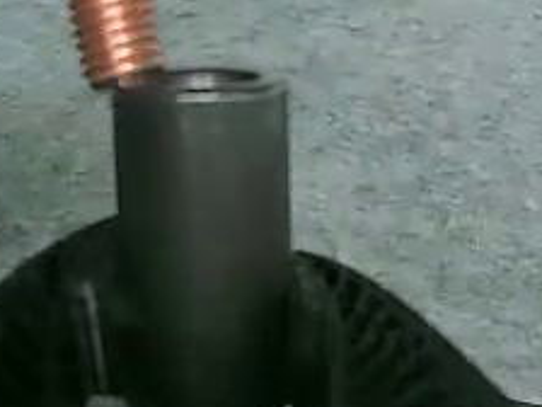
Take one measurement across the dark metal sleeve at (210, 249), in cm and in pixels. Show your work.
True size: about 1.8 cm
Endpoints: (123, 251), (290, 249)
Size in the image = sqrt((290 - 123)^2 + (251 - 249)^2) = 167 px
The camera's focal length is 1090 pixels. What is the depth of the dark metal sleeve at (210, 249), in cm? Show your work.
Distance from the camera = focal length * true size / size in the image = 1090 * 1.8 / 167 = 11.7 cm
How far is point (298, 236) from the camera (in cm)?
32.4
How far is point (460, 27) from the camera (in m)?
0.44
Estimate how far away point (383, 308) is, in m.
0.11
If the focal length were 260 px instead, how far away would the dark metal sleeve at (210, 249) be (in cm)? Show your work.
Distance from the camera = focal length * true size / size in the image = 260 * 1.8 / 167 = 2.8 cm
